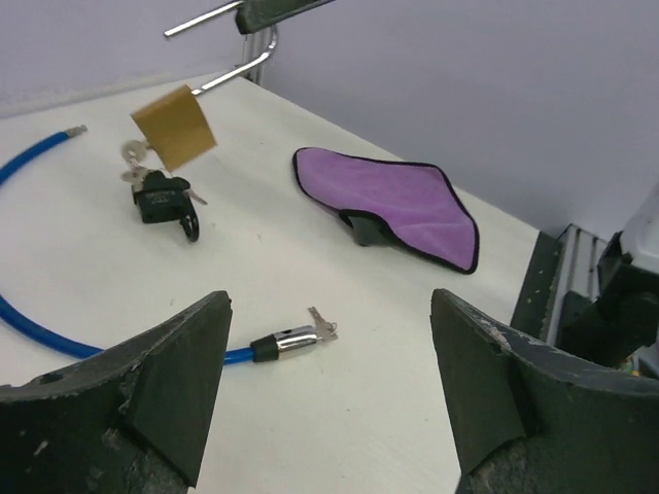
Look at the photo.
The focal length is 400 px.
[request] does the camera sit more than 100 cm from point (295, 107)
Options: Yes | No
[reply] No
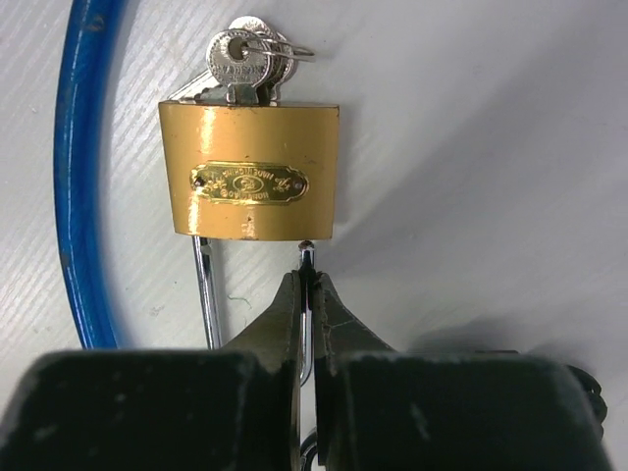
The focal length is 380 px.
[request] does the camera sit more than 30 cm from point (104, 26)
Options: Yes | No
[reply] No
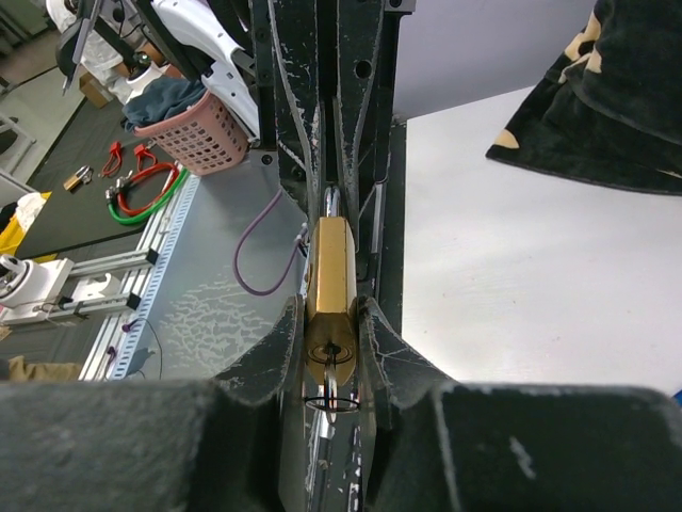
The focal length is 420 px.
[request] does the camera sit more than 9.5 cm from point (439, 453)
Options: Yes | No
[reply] No
